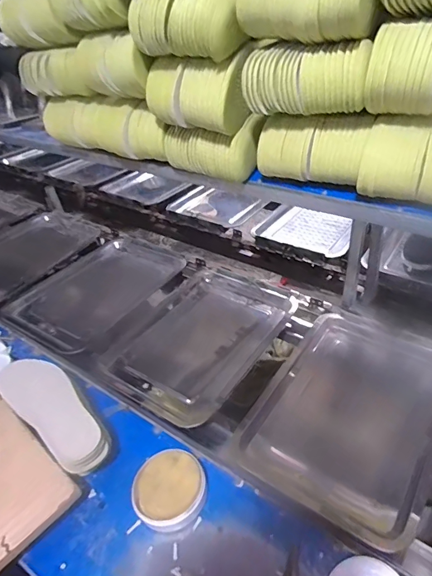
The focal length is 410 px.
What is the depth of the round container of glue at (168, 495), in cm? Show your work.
Edges: (168, 448), (168, 531)
Real size ≈ 11.7 cm
Size in pixels = 531 - 448 = 83 px
Depth = focal length * real size / size in pixels = 410 * 11.7 / 83 = 57.8 cm
